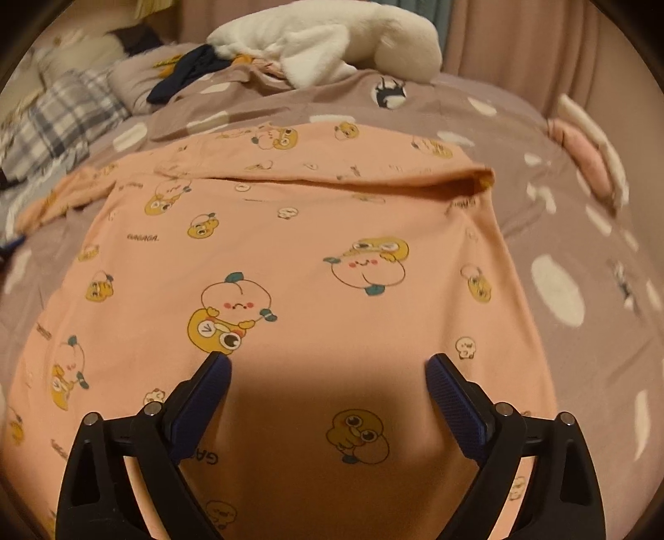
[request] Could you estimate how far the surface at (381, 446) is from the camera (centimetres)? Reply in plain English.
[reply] The distance from the camera to the surface at (381, 446) is 8.1 centimetres.
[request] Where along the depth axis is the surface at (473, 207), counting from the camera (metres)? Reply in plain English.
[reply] The distance between the lens and the surface at (473, 207) is 0.165 metres.
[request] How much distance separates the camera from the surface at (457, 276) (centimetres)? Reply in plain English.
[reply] Measured from the camera, the surface at (457, 276) is 13.1 centimetres away.
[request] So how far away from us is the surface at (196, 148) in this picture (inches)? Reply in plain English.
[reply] In camera coordinates, the surface at (196, 148) has a depth of 8.7 inches.
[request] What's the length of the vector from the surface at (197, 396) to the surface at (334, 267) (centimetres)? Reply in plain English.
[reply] Measured in 3D, the distance from the surface at (197, 396) to the surface at (334, 267) is 8.8 centimetres.
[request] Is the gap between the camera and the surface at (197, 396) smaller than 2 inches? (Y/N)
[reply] N
